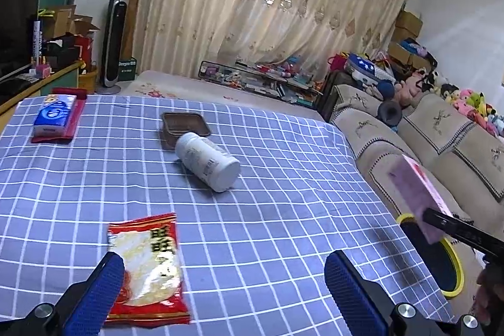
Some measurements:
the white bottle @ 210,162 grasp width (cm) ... 4.3
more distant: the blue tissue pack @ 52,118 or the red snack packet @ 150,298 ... blue tissue pack
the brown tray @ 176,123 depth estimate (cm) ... 38.3
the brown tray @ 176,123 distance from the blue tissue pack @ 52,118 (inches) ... 7.4
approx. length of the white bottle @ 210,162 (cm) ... 9.0
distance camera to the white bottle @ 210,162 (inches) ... 12.0
